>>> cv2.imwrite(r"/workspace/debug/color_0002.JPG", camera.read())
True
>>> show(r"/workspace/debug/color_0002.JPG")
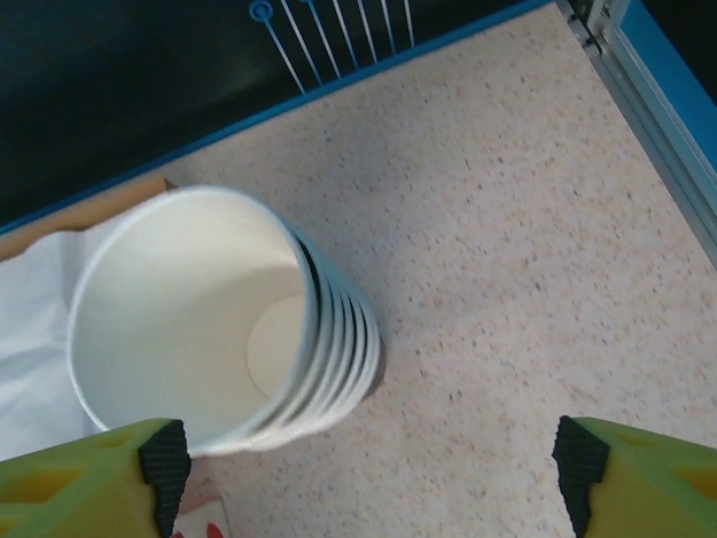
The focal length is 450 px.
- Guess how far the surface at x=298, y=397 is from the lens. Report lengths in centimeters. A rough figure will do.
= 15
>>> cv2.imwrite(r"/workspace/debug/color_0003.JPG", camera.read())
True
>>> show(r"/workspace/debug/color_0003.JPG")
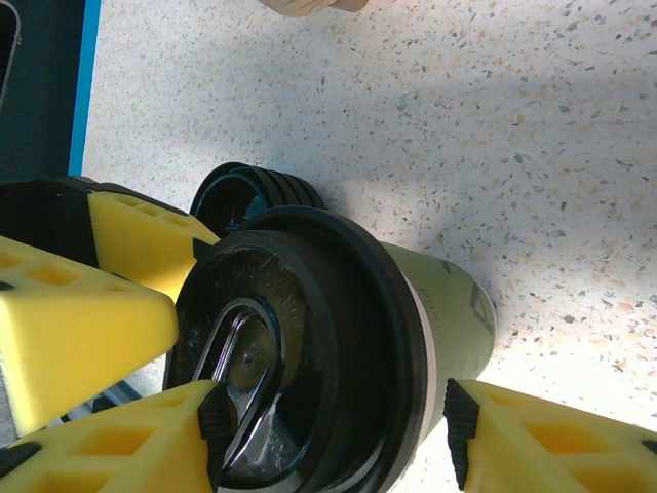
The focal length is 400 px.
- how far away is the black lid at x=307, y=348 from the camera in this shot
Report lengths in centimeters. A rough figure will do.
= 10
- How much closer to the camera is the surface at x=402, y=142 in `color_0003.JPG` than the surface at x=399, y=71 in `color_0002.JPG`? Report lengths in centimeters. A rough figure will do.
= 18
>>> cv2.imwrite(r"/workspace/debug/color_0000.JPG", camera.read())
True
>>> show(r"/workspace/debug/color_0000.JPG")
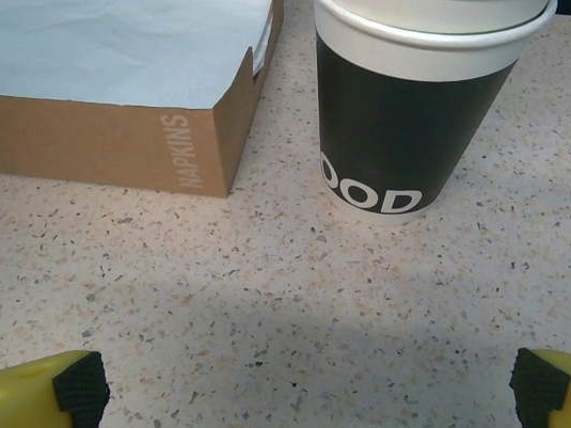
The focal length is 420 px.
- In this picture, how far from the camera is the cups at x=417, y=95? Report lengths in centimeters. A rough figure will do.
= 14
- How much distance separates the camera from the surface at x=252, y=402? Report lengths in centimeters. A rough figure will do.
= 16
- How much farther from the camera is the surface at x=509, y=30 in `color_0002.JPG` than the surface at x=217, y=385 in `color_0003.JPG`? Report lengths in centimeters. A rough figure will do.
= 30
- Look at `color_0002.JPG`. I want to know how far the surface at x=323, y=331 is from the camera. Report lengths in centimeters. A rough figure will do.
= 15
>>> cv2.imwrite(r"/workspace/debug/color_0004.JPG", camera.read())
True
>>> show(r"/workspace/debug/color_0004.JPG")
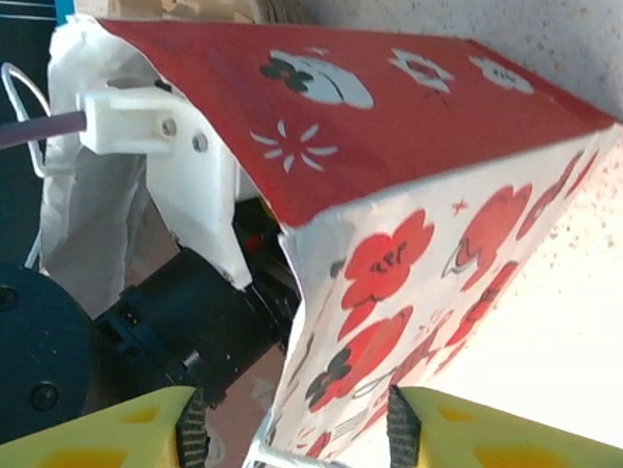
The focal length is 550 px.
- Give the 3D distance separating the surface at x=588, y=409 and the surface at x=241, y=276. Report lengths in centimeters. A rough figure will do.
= 26
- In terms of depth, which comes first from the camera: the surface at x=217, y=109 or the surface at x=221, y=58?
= surface at x=217, y=109
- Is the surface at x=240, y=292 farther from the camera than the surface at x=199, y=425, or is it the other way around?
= surface at x=240, y=292
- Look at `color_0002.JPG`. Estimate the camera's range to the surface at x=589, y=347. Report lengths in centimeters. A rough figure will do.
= 30
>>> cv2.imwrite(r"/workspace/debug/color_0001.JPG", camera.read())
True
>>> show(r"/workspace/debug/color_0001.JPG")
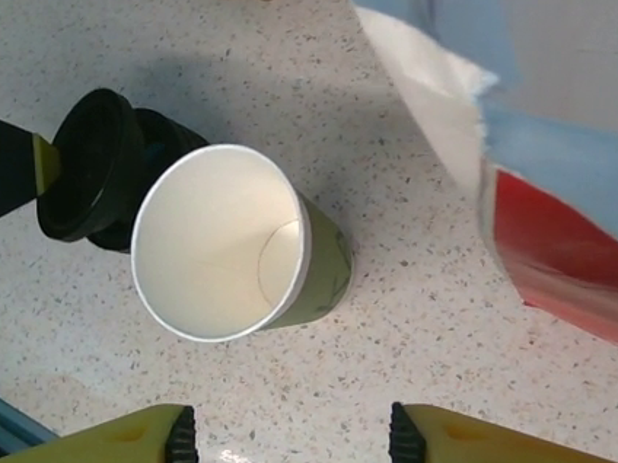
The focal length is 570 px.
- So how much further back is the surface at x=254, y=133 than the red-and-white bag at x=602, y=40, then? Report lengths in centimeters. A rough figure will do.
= 8
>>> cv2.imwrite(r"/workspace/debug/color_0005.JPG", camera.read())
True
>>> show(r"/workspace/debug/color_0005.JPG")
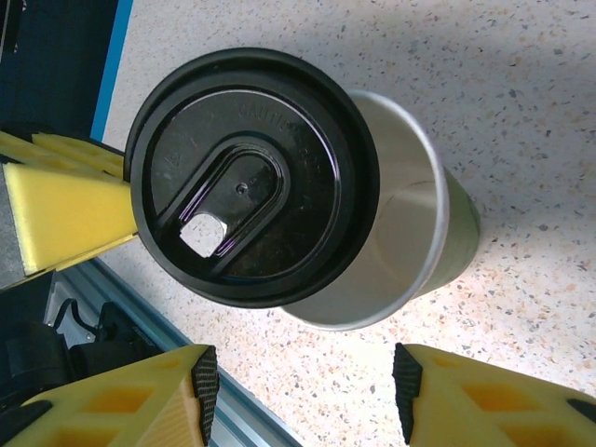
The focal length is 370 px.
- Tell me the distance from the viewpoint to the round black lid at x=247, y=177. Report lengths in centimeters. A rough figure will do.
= 11
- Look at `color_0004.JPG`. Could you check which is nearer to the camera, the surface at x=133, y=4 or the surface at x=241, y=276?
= surface at x=241, y=276
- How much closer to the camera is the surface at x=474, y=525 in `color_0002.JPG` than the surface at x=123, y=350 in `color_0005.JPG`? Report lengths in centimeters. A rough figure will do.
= 8
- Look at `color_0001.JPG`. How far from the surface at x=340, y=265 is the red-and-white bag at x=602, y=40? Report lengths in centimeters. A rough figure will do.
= 18
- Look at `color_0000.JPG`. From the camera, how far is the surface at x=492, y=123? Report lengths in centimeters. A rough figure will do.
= 27
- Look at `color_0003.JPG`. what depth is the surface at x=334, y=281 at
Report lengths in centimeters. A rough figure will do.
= 9
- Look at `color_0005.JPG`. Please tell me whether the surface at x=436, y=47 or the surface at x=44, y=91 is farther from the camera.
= surface at x=44, y=91
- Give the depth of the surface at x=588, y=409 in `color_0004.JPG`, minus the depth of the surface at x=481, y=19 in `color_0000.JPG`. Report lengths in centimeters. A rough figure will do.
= 23
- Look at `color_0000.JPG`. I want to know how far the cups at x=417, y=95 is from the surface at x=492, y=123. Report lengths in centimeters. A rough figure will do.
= 16
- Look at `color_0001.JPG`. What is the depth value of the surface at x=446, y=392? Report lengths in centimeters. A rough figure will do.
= 31
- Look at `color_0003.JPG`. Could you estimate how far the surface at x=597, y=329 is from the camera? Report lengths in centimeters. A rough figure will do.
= 16
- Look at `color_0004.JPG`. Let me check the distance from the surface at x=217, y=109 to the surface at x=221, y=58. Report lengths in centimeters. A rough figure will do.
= 3
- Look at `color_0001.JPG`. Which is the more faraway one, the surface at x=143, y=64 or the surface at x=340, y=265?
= surface at x=143, y=64
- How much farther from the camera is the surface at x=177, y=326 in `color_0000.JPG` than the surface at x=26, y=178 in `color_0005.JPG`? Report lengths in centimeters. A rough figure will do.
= 7
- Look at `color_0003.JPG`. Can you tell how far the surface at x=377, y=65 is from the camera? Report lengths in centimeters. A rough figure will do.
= 23
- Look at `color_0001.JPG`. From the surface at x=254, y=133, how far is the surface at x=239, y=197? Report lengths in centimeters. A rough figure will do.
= 9
